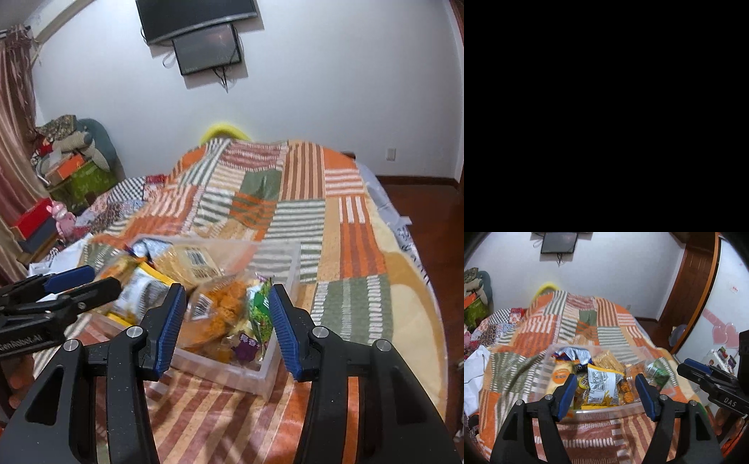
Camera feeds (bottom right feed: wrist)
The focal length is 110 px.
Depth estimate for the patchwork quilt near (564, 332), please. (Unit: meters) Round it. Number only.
0.43

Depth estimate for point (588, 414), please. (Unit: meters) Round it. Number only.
0.14

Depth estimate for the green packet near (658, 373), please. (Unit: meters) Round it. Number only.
0.20

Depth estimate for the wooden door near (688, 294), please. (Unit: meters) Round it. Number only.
1.36

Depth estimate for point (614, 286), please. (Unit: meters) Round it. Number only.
1.43

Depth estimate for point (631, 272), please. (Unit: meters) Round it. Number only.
1.33

